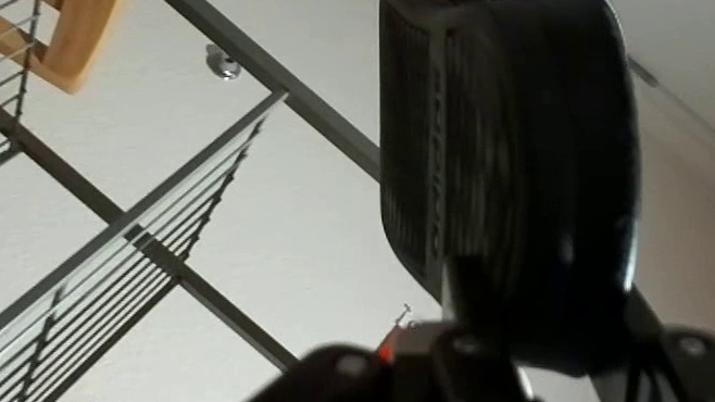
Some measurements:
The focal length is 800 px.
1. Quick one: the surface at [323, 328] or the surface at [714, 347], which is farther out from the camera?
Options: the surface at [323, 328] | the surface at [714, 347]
the surface at [323, 328]
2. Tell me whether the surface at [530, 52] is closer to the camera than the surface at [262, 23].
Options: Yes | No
Yes
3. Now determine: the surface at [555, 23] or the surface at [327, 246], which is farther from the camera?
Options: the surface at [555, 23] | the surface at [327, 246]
the surface at [327, 246]
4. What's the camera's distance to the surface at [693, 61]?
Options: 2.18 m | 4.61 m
2.18 m
